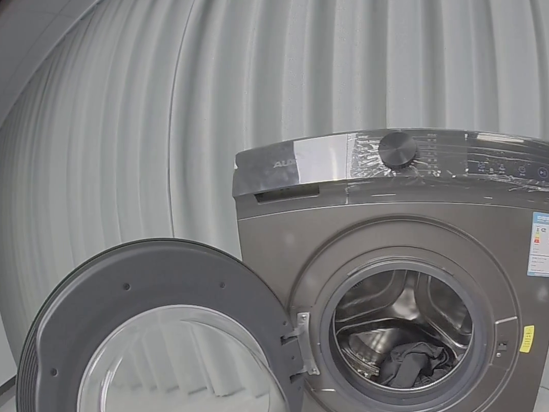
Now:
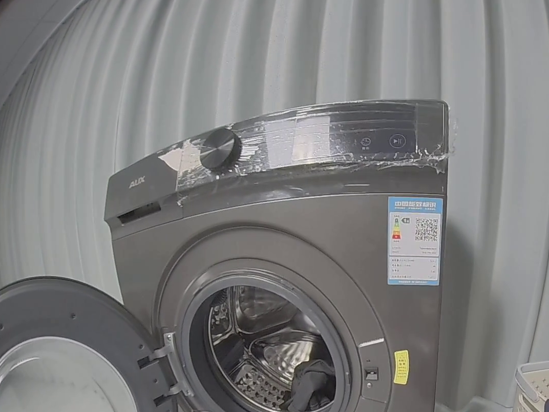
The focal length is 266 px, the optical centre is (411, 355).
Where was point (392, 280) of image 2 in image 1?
[530, 272]
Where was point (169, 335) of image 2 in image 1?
[304, 315]
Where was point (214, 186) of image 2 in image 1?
[389, 181]
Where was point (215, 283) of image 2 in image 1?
[375, 266]
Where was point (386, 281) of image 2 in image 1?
[526, 272]
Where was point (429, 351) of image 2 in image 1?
[547, 326]
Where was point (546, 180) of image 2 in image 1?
out of view
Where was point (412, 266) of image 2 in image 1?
[544, 263]
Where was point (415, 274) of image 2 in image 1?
[545, 269]
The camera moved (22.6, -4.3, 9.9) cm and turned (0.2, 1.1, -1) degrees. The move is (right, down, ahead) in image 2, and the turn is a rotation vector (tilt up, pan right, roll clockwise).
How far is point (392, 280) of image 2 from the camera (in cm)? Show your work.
In image 1: (530, 272)
Lens distortion: too large to triangulate
Estimated depth ≈ 33.4 cm
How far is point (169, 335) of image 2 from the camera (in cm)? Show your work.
In image 1: (304, 315)
Lens distortion: too large to triangulate
Estimated depth ≈ 37.6 cm
